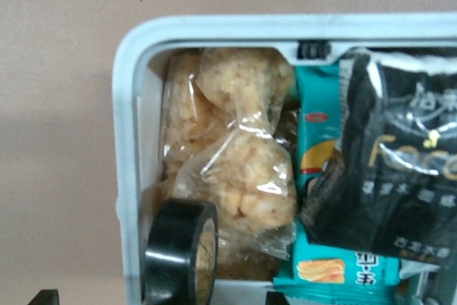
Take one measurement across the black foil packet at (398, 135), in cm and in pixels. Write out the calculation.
Real span ≈ 7.5 cm
Edges: (377, 254), (414, 48)
Span in pixels = √((414 - 377)² + (254 - 48)²) = 209 px
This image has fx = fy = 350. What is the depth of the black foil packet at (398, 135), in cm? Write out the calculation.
Distance = focal length × real span / span in pixels = 350 × 7.5 / 209 = 12.6 cm
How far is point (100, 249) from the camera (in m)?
0.29
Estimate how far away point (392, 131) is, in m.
0.11
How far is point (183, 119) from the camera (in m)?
0.20
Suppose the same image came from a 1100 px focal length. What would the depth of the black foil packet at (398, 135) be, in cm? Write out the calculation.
Distance = focal length × real span / span in pixels = 1100 × 7.5 / 209 = 39.5 cm
